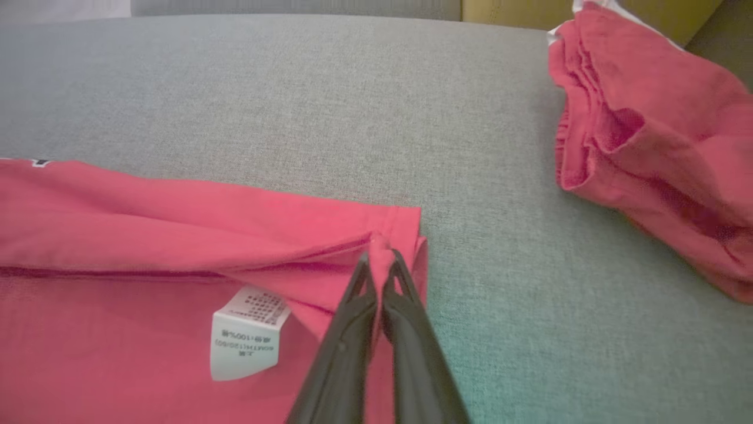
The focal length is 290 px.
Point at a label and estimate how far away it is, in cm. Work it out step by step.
Position in the image: (247, 323)
Opposite edges: (212, 327), (279, 345)
Size in the image = sqrt((279 - 212)^2 + (345 - 327)^2) = 69 px
True size ≈ 2.5 cm
Depth = focal length * true size / size in the image = 290 * 2.5 / 69 = 10.5 cm
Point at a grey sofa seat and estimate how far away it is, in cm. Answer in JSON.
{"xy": [354, 108], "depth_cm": 20.6}
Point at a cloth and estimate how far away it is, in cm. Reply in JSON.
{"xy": [132, 252], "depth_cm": 13.0}
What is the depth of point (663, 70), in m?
0.167
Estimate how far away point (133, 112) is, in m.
0.206
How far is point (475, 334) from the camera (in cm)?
13.9
